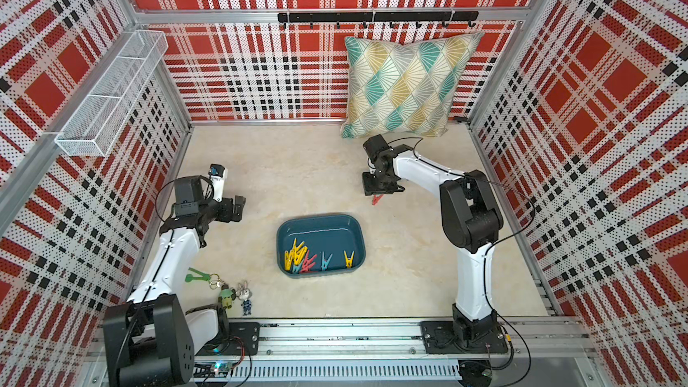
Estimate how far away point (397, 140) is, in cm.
94.7
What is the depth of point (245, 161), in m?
1.11
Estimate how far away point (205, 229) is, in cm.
65.0
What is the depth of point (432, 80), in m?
0.95
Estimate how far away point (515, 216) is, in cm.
102.2
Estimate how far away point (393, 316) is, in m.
0.79
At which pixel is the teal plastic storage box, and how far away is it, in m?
(344, 232), 0.933 m
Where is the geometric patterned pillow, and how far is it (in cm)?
(407, 88), 95.6 cm
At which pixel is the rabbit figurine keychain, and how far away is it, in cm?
(244, 294), 79.7 cm
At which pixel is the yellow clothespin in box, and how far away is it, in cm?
(296, 255), 86.7 cm
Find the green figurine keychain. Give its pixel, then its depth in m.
(228, 294), 0.807 m
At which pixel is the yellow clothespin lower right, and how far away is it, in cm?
(348, 261), 86.6 cm
